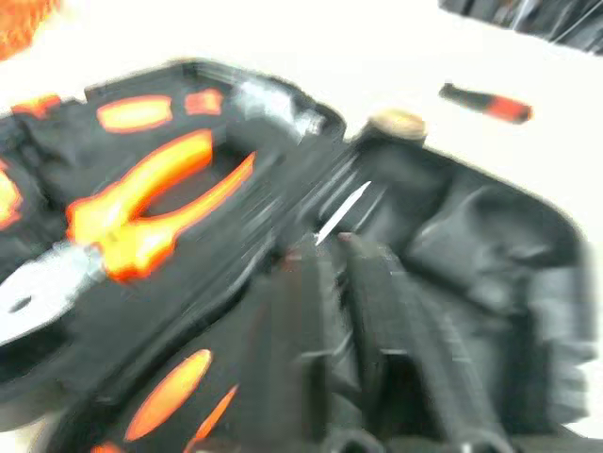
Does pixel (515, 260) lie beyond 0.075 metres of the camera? Yep
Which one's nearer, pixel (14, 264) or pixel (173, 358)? Pixel (173, 358)
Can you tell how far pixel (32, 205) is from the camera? 0.144 metres
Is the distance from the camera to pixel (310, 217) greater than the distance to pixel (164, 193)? Nope
